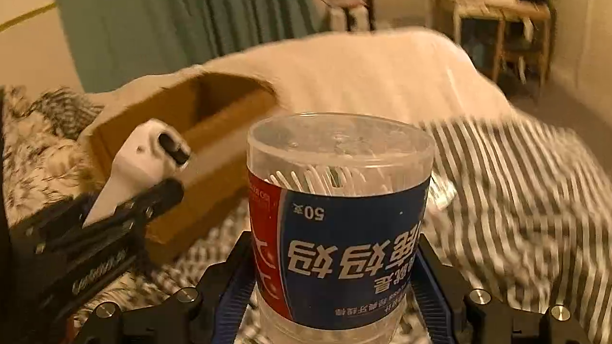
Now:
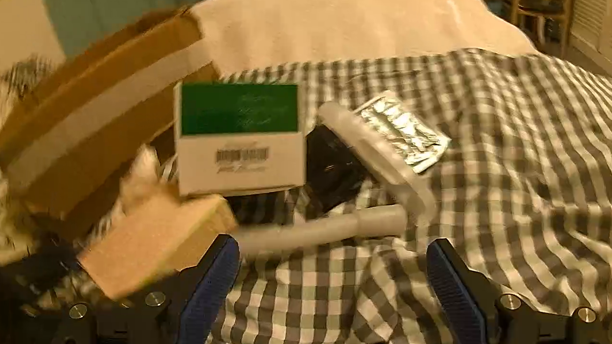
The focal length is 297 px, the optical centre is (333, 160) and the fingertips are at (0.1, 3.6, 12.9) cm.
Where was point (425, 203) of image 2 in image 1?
[445, 224]
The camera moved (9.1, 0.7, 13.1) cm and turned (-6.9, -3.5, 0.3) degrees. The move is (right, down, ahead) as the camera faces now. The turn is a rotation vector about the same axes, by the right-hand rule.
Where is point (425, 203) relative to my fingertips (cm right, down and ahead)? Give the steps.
Match in image 1: (445, 224)
Lens distortion: too large to triangulate
Estimated depth ≈ 20.9 cm
Right of the camera ≈ 6.8 cm
Down from the camera ≈ 3.2 cm
Offset = (right, down, depth) - fingertips = (6.8, 3.2, 20.9) - (0.1, 3.6, 12.9) = (6.7, -0.4, 8.0) cm
Between the fingers? no
